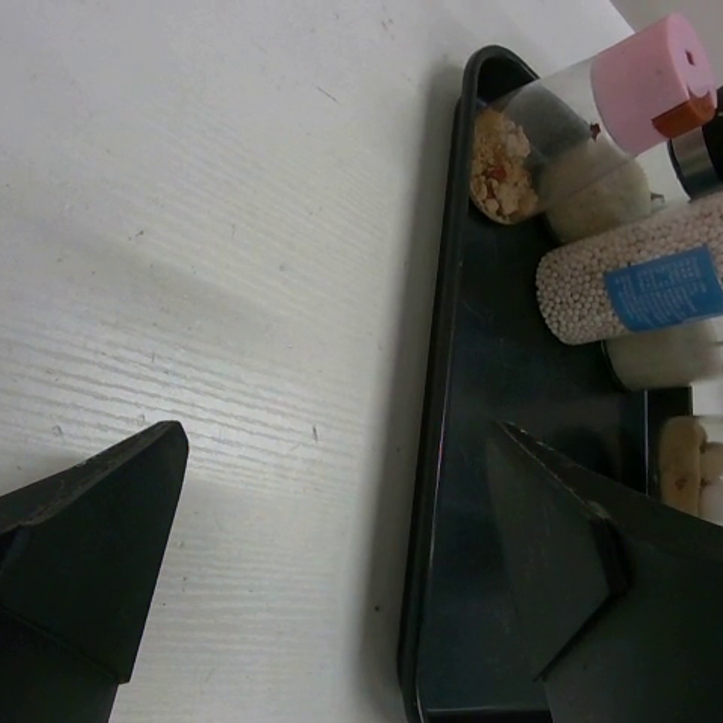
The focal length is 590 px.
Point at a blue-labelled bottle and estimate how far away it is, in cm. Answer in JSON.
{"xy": [692, 279], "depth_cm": 27.3}
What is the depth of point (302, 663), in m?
0.205
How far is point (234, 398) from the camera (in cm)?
20.5
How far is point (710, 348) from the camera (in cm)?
32.6
